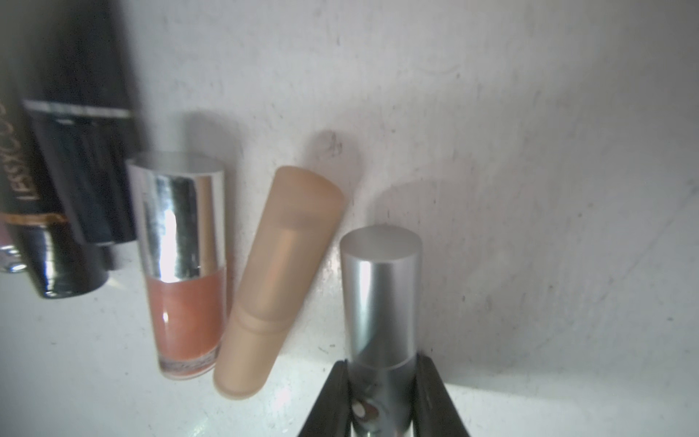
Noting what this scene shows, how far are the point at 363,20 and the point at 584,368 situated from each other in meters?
0.123

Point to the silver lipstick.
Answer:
[380, 295]

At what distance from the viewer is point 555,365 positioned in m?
0.086

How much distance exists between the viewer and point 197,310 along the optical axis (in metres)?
0.086

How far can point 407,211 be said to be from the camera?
0.075 metres

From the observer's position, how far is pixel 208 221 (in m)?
0.075

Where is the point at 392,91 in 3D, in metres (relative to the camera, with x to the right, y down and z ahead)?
(0.007, -0.034, 0.065)

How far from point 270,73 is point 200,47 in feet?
0.069

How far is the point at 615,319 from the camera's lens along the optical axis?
0.077 meters

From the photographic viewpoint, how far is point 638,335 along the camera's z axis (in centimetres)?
7.7

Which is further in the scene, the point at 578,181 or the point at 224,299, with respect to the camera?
the point at 224,299

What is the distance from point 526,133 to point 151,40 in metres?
0.107

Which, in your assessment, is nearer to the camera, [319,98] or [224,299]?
[319,98]

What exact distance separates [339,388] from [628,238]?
0.092 meters

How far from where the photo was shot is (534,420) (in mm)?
96

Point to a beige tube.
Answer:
(280, 287)

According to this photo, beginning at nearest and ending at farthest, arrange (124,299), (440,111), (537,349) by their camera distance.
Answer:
1. (440,111)
2. (537,349)
3. (124,299)

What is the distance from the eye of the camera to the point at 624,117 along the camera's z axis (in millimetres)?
59

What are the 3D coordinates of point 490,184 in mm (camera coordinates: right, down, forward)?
(35, -12, 69)
